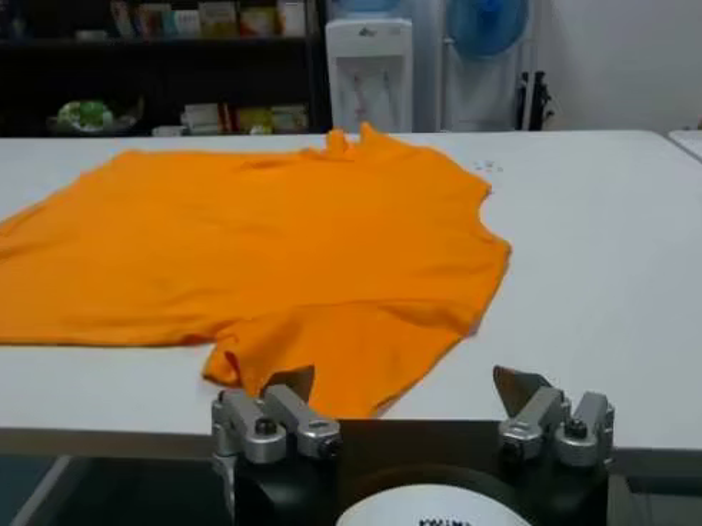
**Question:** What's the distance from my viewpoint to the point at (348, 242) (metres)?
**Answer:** 0.467m.

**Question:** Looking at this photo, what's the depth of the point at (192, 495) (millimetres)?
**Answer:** 1033mm.

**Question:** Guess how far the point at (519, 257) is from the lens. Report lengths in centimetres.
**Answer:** 42.4cm.

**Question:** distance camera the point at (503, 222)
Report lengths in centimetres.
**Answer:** 48.4cm.

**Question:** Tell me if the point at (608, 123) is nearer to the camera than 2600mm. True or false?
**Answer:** True.

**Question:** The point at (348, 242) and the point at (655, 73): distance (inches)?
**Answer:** 79.9in.

